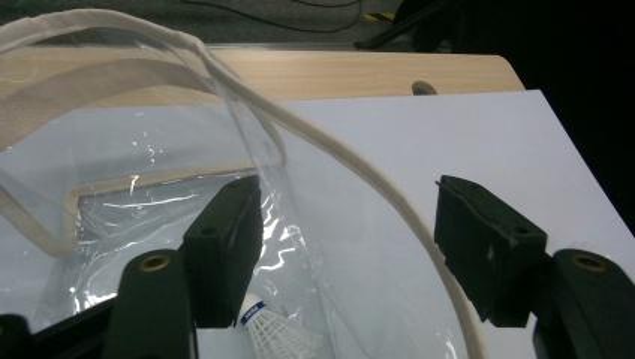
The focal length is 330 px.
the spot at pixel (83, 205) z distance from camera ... 28.4 centimetres
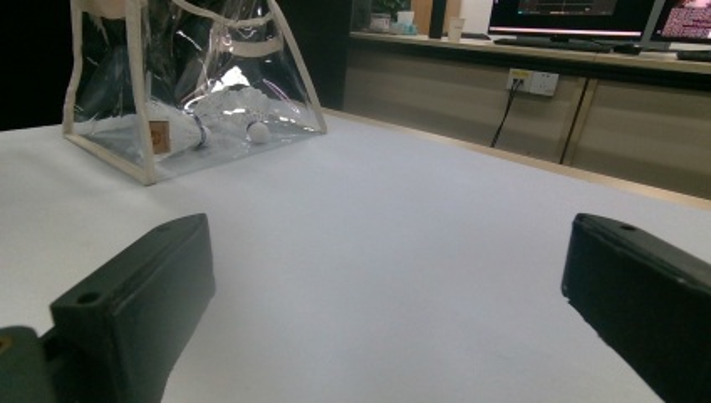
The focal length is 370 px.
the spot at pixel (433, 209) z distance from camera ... 32.6 centimetres
